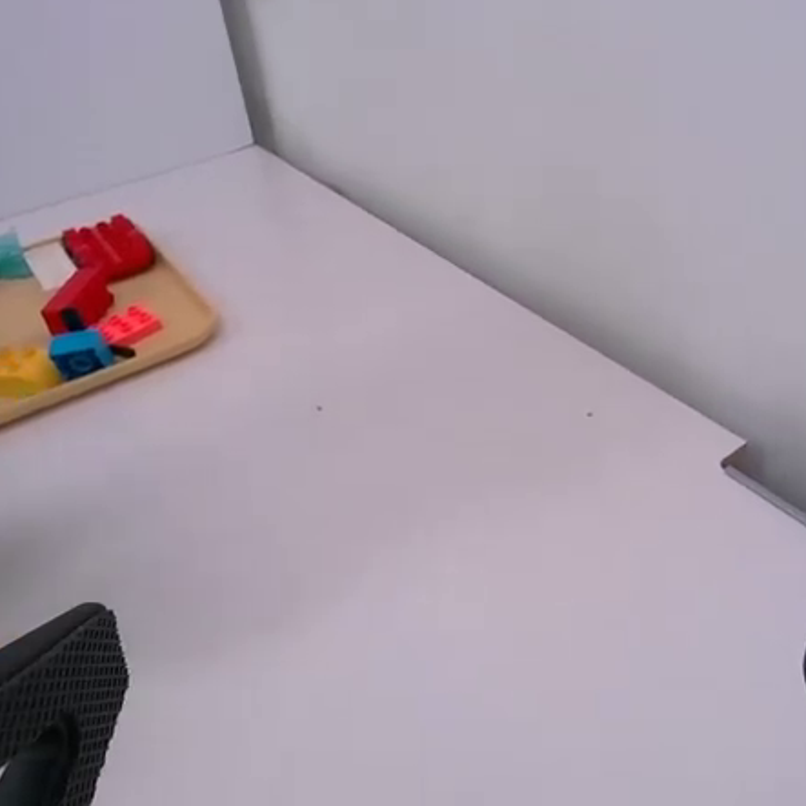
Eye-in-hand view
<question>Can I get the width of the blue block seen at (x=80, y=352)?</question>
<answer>Roughly 36 mm</answer>
